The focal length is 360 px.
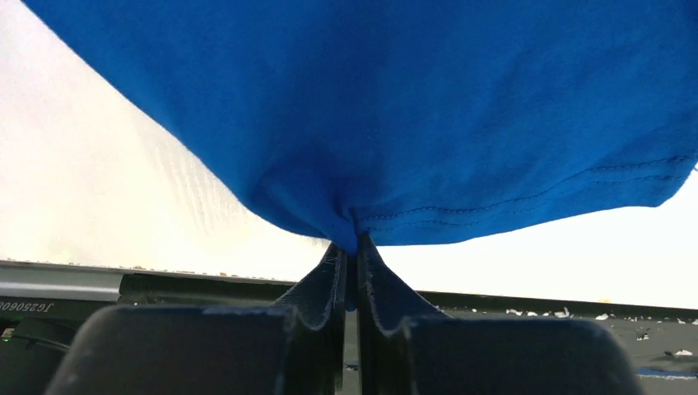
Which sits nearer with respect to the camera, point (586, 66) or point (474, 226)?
point (586, 66)

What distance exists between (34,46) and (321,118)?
8.1 cm

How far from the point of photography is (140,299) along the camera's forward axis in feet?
0.57

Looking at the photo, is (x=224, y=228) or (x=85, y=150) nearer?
(x=85, y=150)

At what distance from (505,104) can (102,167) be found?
0.455 feet

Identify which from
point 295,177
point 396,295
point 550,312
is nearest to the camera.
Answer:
point 396,295

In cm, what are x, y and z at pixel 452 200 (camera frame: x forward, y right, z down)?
(13.8, 3.8, 0.0)

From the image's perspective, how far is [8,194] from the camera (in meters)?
0.13

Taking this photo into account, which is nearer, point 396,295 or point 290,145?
point 396,295

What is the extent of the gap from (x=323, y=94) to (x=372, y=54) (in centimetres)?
1.8

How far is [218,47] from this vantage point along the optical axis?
9.7 centimetres

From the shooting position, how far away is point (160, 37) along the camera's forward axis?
95 millimetres

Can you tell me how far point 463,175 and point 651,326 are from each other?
17.5 cm

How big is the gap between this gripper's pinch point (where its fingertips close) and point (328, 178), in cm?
3.4

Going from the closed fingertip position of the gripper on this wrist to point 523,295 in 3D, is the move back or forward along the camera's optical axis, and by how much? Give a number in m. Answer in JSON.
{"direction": "forward", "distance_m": 0.034}

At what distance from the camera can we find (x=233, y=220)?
0.469 feet

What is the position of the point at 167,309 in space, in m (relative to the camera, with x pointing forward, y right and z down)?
(0.035, -0.019, 0.011)

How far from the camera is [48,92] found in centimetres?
10.6

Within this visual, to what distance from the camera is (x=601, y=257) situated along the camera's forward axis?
6.41 inches

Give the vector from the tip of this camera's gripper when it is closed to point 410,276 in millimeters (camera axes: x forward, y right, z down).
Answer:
(21, 28, 19)

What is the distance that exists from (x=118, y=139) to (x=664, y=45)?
0.559 ft

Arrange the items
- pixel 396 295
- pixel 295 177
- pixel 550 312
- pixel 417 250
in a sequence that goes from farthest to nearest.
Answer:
pixel 550 312 > pixel 417 250 > pixel 295 177 > pixel 396 295

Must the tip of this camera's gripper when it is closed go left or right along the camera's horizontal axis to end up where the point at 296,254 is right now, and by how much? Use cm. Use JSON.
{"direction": "left", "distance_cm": 2.5}

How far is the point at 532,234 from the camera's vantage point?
15.2 centimetres

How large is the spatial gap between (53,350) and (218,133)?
152 mm

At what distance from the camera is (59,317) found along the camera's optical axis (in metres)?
0.17

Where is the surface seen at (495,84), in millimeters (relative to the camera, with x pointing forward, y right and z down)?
(107, 42, -35)
